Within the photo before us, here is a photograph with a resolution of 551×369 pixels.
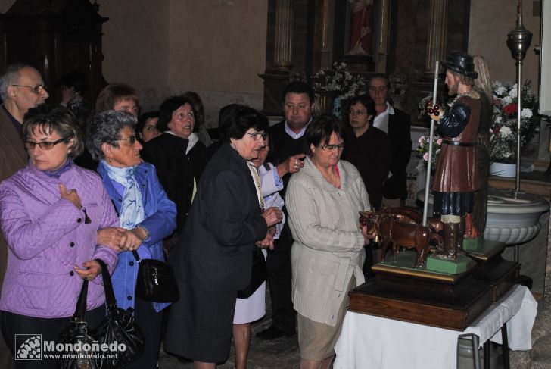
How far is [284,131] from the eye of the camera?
5434mm

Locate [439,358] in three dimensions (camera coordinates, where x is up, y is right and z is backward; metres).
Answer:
(-0.81, 0.76, -3.33)

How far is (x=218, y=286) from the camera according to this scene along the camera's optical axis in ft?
12.0

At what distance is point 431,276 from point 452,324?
26 centimetres

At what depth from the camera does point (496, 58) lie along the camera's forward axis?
392 inches

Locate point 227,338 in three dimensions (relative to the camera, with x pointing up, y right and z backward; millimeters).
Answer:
(-817, -256, -3809)

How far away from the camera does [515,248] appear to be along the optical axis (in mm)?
5332

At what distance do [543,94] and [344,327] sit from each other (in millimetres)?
1447

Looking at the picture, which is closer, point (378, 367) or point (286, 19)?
point (378, 367)

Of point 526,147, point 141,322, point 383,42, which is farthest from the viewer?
point 383,42

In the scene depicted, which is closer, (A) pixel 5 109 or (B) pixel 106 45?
(A) pixel 5 109

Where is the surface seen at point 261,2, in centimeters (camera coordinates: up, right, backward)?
(318, -25, -1253)

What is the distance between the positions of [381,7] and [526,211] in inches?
282

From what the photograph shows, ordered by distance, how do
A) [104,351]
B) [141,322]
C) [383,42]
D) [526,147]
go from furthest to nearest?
[383,42], [526,147], [141,322], [104,351]

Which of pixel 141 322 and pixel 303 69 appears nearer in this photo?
pixel 141 322

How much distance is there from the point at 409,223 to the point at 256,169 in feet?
3.29

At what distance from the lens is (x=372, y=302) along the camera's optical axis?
11.3 feet

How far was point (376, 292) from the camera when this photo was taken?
3477 millimetres

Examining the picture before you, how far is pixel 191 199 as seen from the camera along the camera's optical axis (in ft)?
16.1

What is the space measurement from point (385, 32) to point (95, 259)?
8.53 metres

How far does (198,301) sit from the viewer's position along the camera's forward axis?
3705mm

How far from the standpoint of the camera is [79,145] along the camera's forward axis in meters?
3.30

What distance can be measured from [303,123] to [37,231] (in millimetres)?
2646
